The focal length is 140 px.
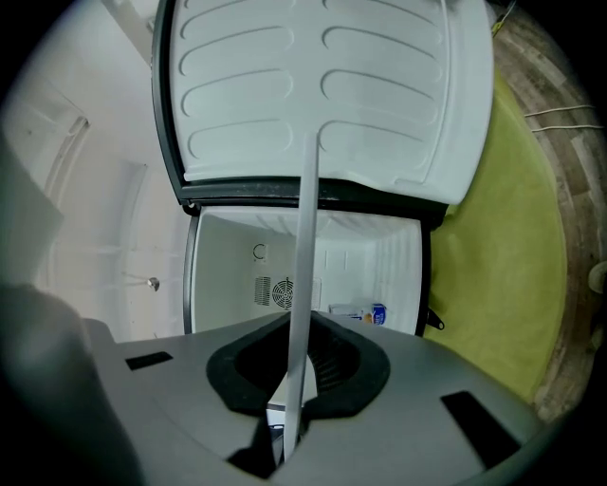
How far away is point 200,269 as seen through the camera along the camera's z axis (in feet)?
0.778

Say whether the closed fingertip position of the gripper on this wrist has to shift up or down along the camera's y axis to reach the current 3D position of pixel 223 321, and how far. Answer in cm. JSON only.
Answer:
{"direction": "down", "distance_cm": 14.9}

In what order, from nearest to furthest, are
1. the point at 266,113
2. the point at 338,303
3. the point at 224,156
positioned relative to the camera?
the point at 266,113, the point at 224,156, the point at 338,303

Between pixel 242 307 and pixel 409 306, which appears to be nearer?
pixel 409 306

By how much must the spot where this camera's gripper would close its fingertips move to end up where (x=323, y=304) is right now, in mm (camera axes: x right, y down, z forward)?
(75, 141, 301)

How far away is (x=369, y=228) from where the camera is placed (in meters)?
0.285

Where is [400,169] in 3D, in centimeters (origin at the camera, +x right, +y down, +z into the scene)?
(12.5, -8.9, 14.8)

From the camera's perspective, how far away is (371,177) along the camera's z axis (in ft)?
0.454

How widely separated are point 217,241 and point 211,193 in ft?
0.431

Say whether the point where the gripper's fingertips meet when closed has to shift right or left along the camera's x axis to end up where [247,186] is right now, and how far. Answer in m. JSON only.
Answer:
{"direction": "left", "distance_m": 0.065}

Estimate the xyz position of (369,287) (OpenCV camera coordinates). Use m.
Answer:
(0.195, 0.136, 0.378)

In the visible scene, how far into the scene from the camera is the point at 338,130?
0.138 m

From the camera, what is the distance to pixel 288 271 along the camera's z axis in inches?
16.81

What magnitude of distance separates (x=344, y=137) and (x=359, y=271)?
36.8cm

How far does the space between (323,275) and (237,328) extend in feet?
1.204

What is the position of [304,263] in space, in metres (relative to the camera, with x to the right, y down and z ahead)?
(0.002, 0.013, 0.077)

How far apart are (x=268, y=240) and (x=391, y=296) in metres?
0.365

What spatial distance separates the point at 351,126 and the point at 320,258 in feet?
1.141

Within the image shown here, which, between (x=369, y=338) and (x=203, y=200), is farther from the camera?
(x=203, y=200)

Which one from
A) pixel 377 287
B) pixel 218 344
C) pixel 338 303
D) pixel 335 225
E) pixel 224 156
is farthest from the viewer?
pixel 338 303

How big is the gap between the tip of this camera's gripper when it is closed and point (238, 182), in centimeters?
16.7

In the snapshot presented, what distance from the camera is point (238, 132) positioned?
5.66 inches

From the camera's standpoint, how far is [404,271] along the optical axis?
0.819 feet

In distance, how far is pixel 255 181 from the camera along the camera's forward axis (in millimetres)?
175

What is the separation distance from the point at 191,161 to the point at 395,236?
0.400 meters

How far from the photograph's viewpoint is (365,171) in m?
0.149

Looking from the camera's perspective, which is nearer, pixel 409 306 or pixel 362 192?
pixel 362 192
